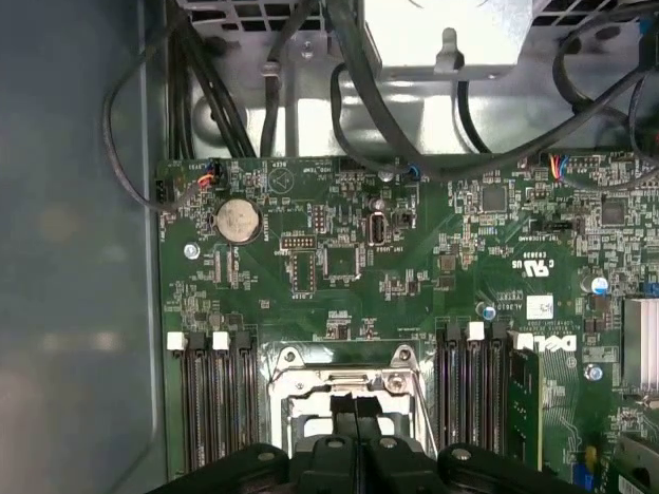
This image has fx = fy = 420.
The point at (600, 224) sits 203 mm from the camera.
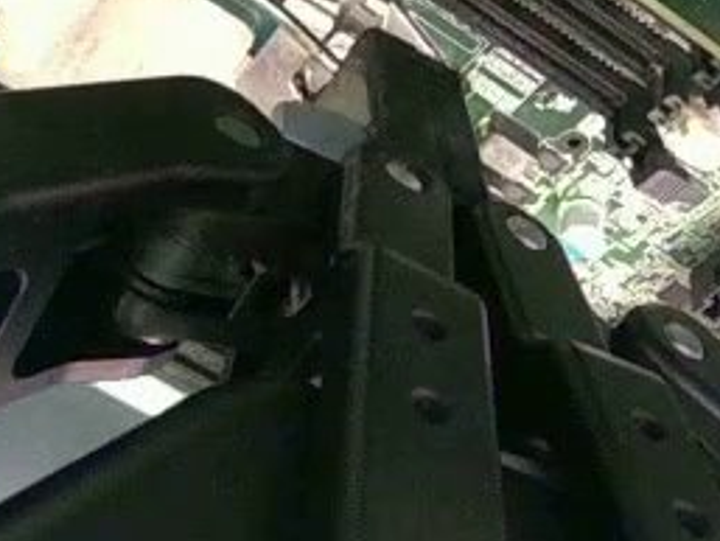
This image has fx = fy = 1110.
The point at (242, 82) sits 202 mm from the camera.
